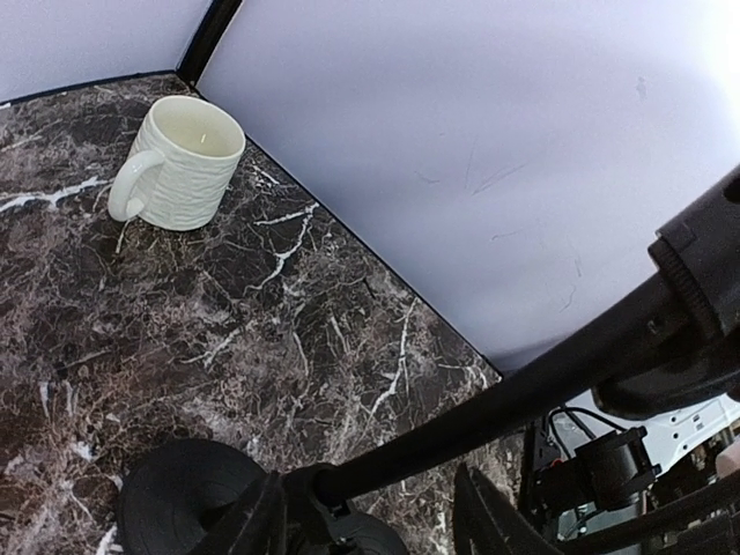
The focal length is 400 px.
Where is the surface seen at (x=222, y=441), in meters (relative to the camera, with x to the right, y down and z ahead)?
(-0.096, 0.113, 0.249)

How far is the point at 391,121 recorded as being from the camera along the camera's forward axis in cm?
49.2

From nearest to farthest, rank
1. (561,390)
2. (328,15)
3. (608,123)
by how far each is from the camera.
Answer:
(561,390) < (608,123) < (328,15)

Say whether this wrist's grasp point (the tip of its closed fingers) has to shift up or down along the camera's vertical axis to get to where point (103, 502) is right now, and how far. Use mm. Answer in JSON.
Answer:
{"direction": "down", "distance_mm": 78}

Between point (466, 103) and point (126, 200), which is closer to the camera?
point (126, 200)

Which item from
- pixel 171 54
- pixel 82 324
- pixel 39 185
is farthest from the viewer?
pixel 171 54

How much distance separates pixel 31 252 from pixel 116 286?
7.5 cm

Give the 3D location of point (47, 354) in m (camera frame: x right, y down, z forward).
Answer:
(-0.205, 0.049, 0.201)

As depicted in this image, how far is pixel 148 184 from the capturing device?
28.6 centimetres

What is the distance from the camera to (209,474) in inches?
8.69

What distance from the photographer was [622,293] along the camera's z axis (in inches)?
18.96

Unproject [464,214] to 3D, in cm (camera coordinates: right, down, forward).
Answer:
(13.9, -8.6, 51.7)

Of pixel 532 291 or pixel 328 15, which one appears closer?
pixel 328 15

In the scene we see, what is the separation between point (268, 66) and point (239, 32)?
0.077m

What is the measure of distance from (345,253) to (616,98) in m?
0.388

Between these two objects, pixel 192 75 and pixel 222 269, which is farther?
pixel 192 75

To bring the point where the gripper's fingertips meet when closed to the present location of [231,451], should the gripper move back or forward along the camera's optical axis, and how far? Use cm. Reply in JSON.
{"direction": "forward", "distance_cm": 15.0}

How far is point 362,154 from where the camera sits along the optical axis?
52.6 centimetres

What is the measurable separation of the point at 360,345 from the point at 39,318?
288 millimetres

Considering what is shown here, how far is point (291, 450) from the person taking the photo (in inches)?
10.94

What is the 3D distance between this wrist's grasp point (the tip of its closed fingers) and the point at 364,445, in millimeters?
245

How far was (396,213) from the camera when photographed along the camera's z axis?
550mm

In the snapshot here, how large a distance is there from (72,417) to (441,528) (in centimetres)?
31.3

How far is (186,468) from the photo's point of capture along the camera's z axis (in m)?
0.213

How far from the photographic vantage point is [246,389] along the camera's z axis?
0.943 feet

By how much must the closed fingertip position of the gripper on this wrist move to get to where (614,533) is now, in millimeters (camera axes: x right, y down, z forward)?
(105, 53, 27)

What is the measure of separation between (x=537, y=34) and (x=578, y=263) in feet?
0.997
